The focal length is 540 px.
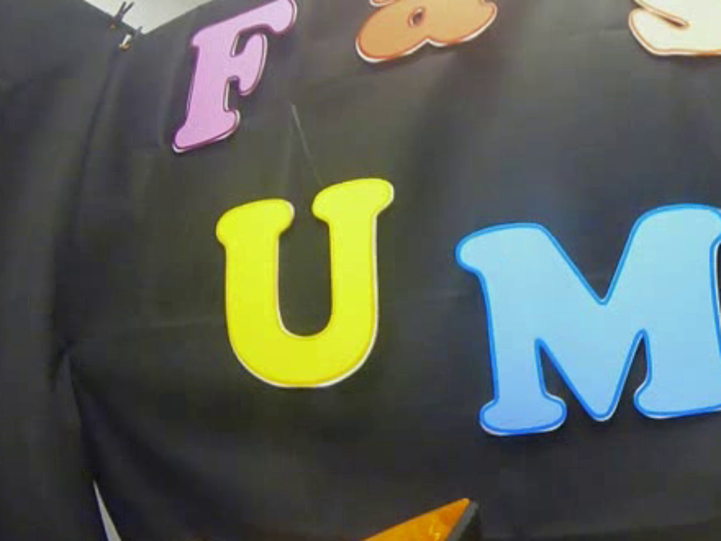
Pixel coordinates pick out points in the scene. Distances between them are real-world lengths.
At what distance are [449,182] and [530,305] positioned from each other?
0.708 feet

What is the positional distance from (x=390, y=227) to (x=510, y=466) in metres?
0.39

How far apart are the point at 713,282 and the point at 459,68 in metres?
0.49

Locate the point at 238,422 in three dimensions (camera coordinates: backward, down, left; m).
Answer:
(-0.797, 0.255, 0.213)

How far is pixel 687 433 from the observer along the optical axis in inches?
20.33

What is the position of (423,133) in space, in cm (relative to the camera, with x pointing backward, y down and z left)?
(-71.7, -21.5, -7.8)

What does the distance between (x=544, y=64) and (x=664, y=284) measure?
0.39m

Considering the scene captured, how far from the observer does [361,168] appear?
75.6 centimetres

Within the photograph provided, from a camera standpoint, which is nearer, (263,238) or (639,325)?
(639,325)

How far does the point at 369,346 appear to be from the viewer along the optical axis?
71.5cm

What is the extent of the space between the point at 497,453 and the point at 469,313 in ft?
0.68

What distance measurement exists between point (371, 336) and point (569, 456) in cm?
31.5

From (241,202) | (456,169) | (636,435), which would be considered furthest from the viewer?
(241,202)

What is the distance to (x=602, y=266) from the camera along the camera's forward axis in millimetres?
590

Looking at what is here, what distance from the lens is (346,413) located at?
0.72m

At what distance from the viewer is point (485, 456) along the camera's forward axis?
632 mm

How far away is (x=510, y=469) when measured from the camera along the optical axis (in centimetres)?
61.5

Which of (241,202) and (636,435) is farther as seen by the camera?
(241,202)

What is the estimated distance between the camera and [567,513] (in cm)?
57.4

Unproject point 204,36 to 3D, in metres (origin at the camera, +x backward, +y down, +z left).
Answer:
(-1.004, -0.535, 0.397)

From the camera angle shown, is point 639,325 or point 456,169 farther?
point 456,169

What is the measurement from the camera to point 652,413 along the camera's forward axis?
53.9cm

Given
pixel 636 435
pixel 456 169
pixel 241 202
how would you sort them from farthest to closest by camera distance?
pixel 241 202, pixel 456 169, pixel 636 435
